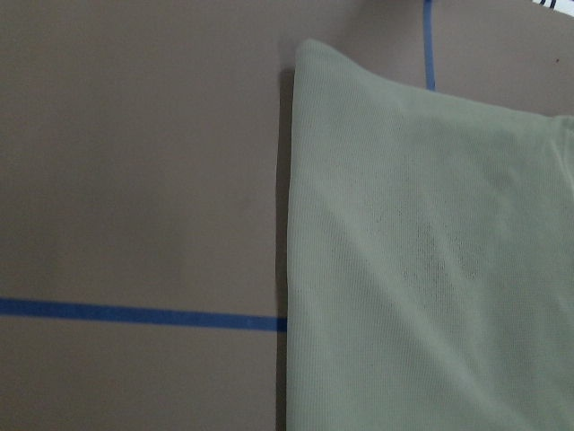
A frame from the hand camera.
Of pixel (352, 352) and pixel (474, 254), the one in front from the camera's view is pixel (352, 352).
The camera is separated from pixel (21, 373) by 235 mm.
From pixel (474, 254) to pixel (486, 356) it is 85 mm.
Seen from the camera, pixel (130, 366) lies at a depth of 255 mm.
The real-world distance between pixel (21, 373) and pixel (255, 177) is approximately 191 mm.
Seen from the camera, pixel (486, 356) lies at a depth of 343 mm.
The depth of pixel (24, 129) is 269 mm.
